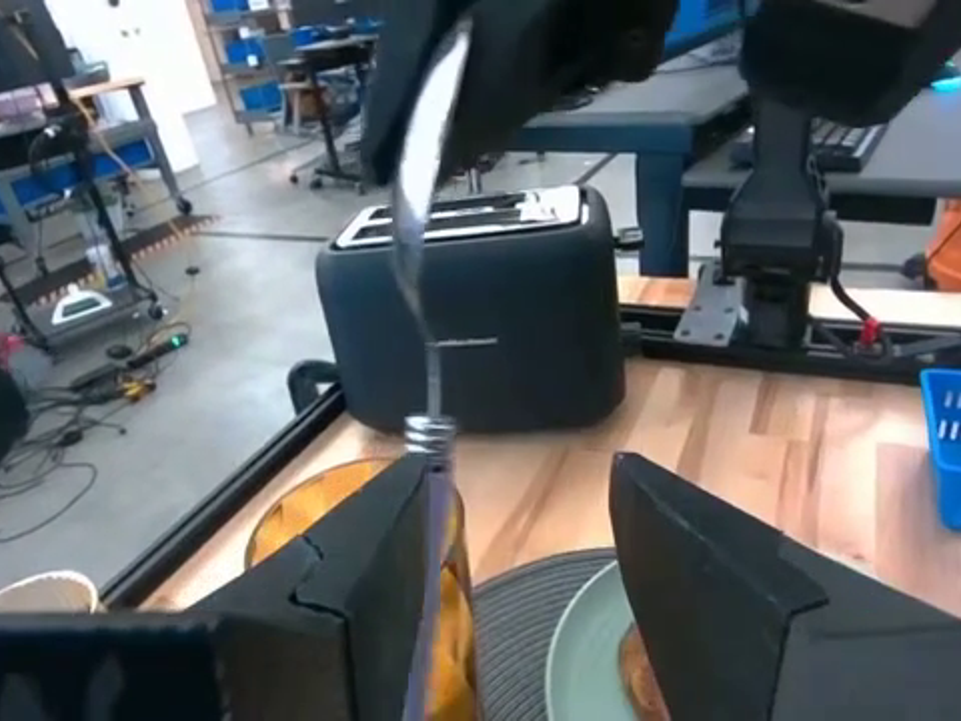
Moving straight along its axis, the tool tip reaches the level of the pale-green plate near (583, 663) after 175 millimeters.
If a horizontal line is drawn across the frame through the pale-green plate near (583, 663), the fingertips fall above it.
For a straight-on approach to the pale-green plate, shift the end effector 54 millimeters right and 212 millimeters down.
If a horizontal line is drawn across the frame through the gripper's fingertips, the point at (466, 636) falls below it.
